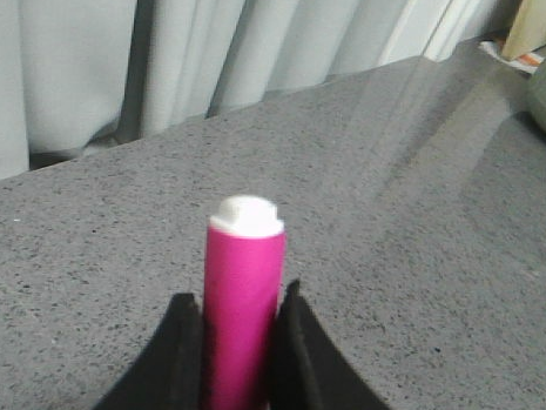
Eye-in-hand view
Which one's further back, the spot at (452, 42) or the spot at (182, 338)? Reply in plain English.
the spot at (452, 42)

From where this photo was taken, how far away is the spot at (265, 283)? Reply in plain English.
4.0 inches or so.

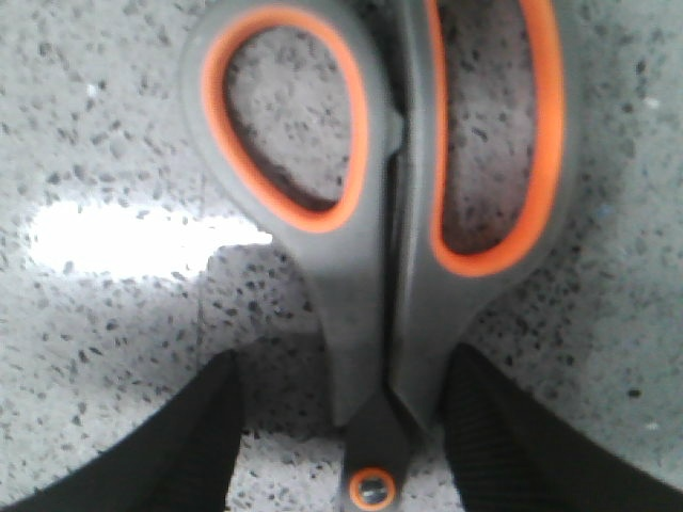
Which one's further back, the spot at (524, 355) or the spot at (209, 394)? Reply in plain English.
the spot at (524, 355)

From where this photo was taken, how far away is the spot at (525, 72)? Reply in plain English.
4.4 inches or so.

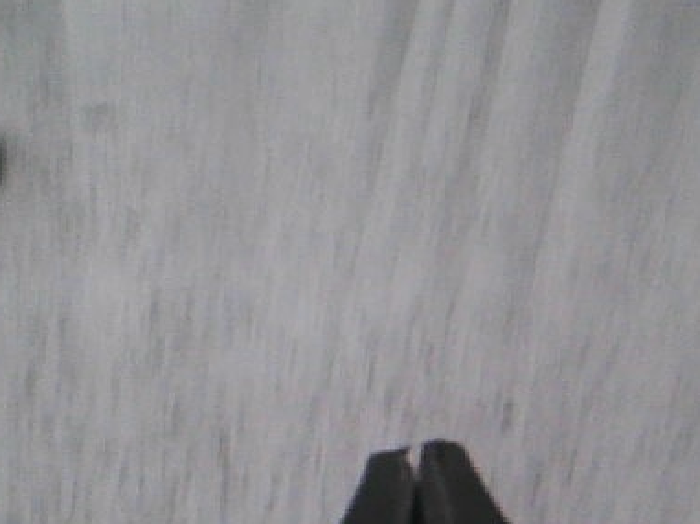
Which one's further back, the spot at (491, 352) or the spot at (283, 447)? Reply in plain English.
the spot at (491, 352)

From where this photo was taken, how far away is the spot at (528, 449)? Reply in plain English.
8.2 inches or so.

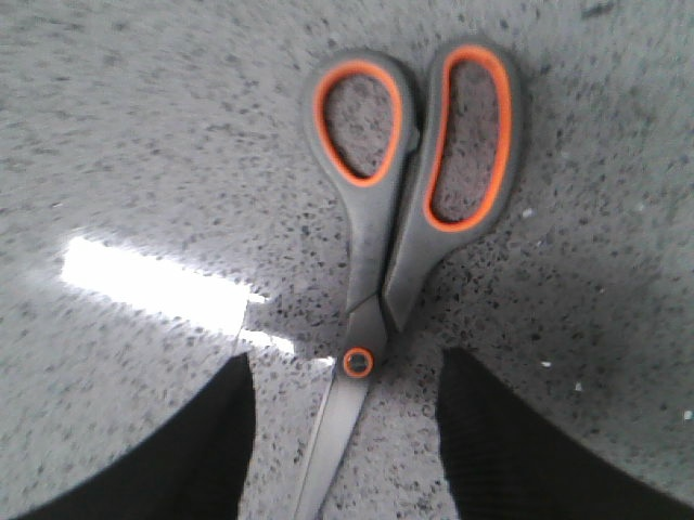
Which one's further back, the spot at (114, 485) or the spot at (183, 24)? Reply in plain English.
the spot at (183, 24)

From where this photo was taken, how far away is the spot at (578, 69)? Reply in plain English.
7.6 inches or so.

